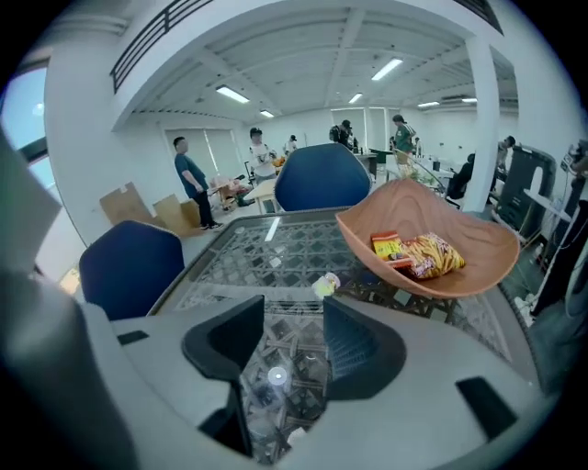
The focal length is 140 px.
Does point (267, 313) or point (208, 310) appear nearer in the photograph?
point (208, 310)

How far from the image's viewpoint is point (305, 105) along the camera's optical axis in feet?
13.471

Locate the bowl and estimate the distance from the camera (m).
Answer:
(404, 207), 0.226 m

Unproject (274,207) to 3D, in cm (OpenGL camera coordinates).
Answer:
(-30.8, 42.2, -229.1)

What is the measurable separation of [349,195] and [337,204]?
0.223 feet

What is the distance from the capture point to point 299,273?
0.234m

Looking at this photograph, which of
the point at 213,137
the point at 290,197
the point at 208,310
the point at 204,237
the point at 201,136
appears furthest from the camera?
the point at 213,137

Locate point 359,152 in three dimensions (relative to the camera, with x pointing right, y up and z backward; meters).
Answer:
(1.759, 2.082, -3.142)

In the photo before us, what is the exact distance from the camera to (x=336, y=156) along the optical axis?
57.5 centimetres

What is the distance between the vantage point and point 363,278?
0.195 metres

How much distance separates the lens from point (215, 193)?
3467 mm

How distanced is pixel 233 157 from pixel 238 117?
1.563 metres

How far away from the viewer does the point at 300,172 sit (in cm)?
61.8

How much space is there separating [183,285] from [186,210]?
132.18 inches

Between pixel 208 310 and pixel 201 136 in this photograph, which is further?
pixel 201 136

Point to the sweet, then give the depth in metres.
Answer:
(326,285), 0.167 metres

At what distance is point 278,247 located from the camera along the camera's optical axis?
1.008ft

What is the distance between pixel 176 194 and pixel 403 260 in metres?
3.833

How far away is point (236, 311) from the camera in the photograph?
0.074 metres
